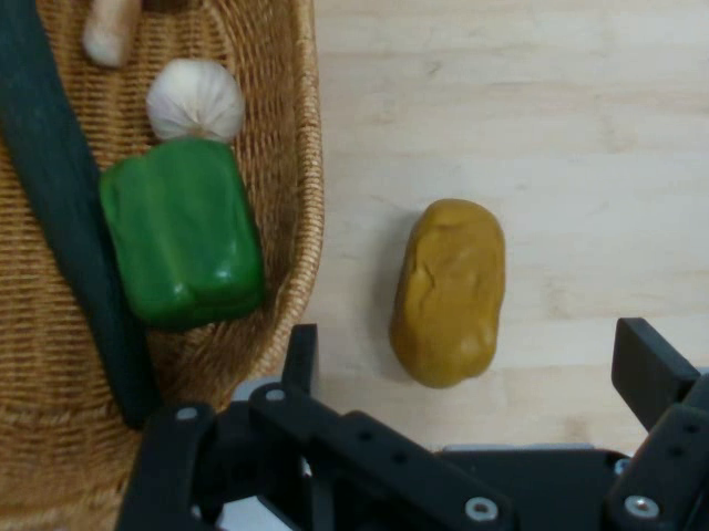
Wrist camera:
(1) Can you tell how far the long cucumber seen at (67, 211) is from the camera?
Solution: 31.5 centimetres
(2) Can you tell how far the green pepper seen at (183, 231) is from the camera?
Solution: 29.2 centimetres
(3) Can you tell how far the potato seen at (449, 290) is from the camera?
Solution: 31.0 centimetres
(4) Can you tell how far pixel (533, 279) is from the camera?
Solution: 36.9 centimetres
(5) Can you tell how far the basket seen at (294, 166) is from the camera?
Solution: 32.6 centimetres
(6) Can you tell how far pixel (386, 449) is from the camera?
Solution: 11.0 centimetres
